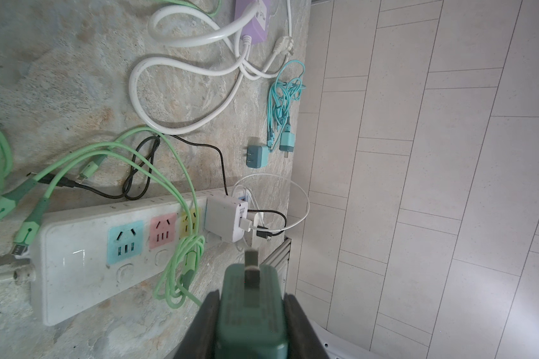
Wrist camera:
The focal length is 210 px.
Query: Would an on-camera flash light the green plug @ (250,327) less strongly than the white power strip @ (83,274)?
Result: no
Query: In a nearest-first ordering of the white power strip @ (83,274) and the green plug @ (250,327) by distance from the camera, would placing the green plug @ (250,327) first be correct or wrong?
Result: correct
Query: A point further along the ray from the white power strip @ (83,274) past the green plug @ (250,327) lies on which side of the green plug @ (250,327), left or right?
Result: right
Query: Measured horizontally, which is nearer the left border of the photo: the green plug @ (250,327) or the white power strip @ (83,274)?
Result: the white power strip
